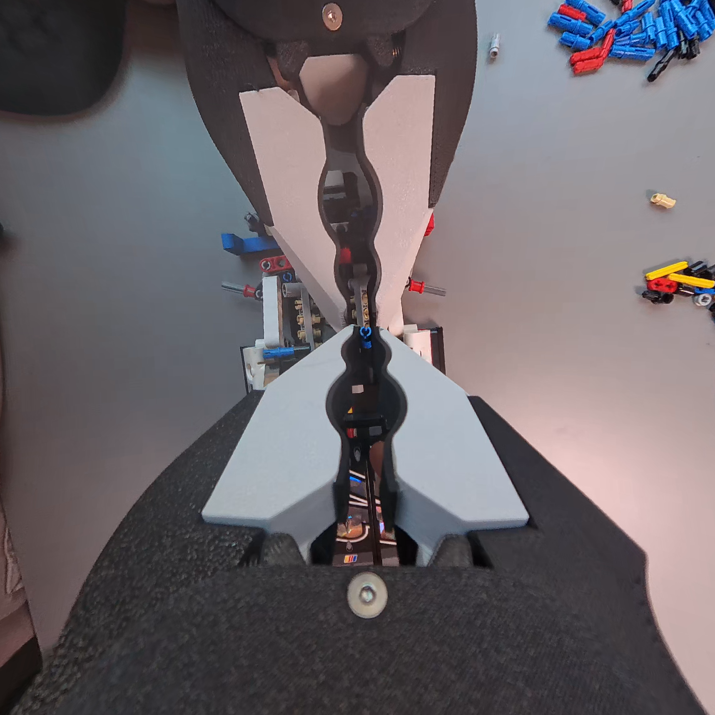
**Now find how far the point at (14, 3) is from the point at (704, 382). Answer in cm. Leave out the unit.**
45.6

**Find the distance between the point at (704, 382) and the camera. Answer in cm. Leave out the unit.**
20.9

**I want the depth gap: how far behind the point at (247, 496) is the point at (14, 3)? Answer in cm. Leave out the unit.**
11.8

